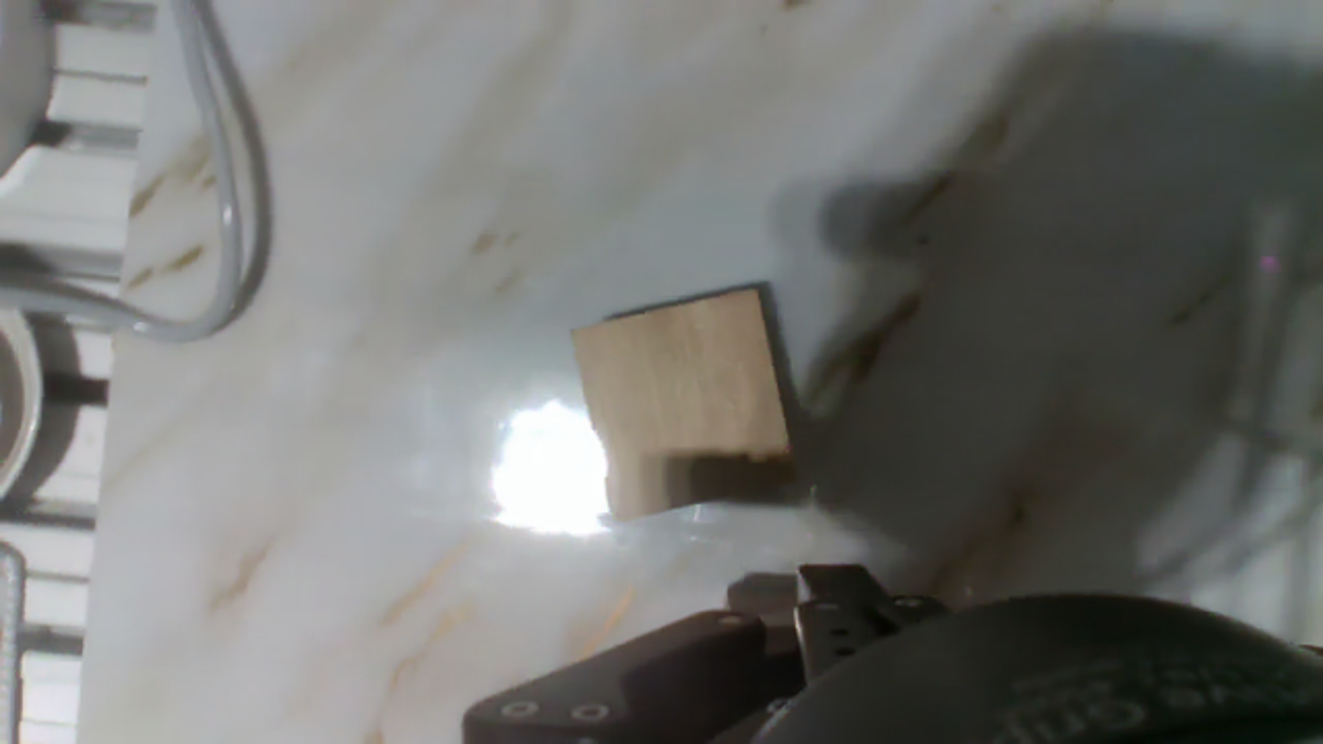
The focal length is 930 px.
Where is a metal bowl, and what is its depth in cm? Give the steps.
Position in the image: (21, 364)
Edges: (21, 315), (21, 470)
Size in the image = 470 - 315 = 155 px
True size ≈ 5.3 cm
Distance = focal length · true size / size in the image = 930 · 5.3 / 155 = 31.8 cm
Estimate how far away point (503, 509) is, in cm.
34.0
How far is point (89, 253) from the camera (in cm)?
34.2
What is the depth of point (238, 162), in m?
0.342
